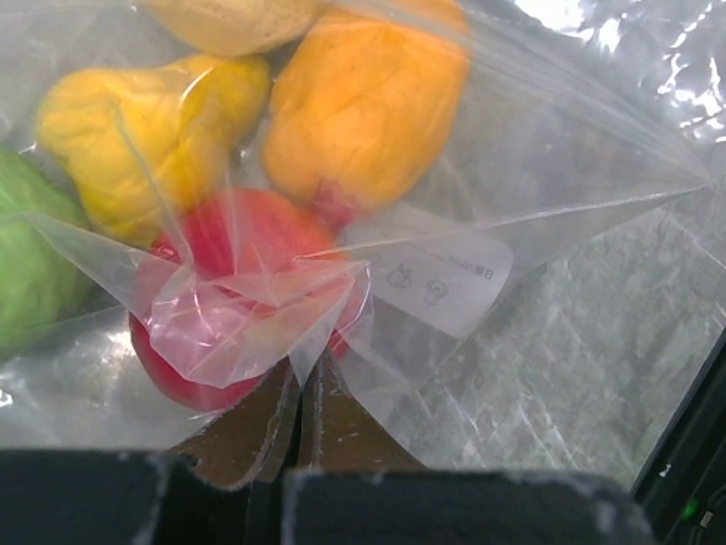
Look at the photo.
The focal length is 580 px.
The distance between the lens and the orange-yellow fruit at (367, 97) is 0.195 m.
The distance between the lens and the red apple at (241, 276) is 0.175 m.
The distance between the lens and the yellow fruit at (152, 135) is 0.184 m.
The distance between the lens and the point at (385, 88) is 0.196 m.
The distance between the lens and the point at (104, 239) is 0.187 m.
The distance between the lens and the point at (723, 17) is 0.286 m.
